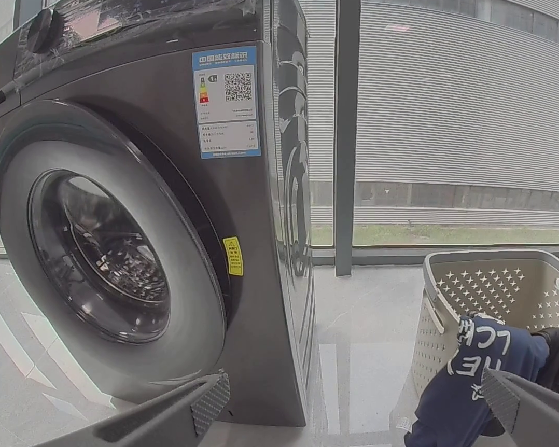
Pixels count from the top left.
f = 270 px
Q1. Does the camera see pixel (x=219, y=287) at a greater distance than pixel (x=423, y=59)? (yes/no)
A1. No.

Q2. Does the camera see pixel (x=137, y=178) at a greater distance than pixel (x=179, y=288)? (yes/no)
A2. No.

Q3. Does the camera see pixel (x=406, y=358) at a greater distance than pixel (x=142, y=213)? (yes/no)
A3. Yes.

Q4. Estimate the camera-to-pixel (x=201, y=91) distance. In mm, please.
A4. 266

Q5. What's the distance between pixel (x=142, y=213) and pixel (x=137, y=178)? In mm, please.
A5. 45

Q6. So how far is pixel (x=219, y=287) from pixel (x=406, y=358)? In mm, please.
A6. 635

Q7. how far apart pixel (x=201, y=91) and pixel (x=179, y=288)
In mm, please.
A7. 226

